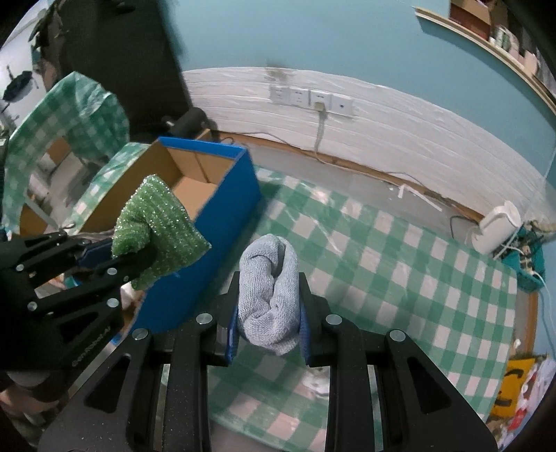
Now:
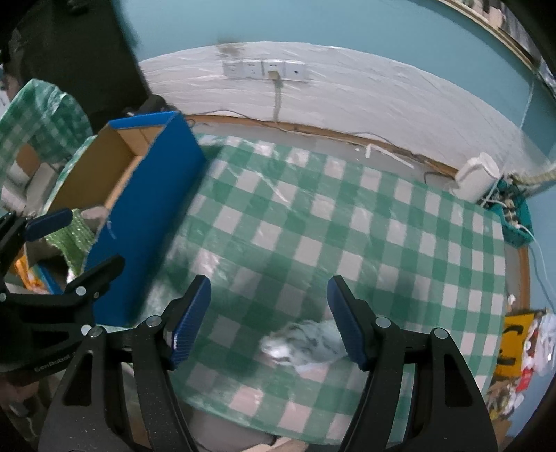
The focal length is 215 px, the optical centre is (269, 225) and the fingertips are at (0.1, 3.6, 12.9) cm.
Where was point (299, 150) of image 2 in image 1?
[353, 200]
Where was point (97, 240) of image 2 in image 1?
[160, 277]
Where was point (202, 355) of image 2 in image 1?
[245, 385]
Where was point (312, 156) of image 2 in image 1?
[364, 209]
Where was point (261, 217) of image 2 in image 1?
[314, 263]
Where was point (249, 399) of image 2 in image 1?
[286, 426]
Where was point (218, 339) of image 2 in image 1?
[263, 373]
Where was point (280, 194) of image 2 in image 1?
[333, 243]
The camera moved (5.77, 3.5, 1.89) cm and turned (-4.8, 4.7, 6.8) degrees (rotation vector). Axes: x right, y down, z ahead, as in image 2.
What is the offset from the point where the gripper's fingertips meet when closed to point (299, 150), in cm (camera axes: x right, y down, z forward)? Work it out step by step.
In image 1: (353, 200)
Lens distortion: too large to triangulate
Depth: about 32.4 cm
Right of the camera: about 4.7 cm
Down from the camera: about -11.9 cm
From the fingertips = (right, down, depth) - fingertips = (4.7, -11.9, 32.4) - (0.1, 3.6, 12.9) = (4.6, -15.5, 19.5) cm
Would closing now pinch that exact spot? no
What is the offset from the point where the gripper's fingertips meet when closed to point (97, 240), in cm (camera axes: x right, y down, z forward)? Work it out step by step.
In image 1: (160, 277)
Lens distortion: too large to triangulate
Depth: about 17.0 cm
Right of the camera: about -17.9 cm
Down from the camera: about 1.6 cm
From the fingertips = (right, down, depth) - fingertips = (-17.9, 1.6, 17.0) - (0.1, 3.6, 12.9) = (-18.0, -2.0, 4.1) cm
Would closing now pinch that exact spot? no
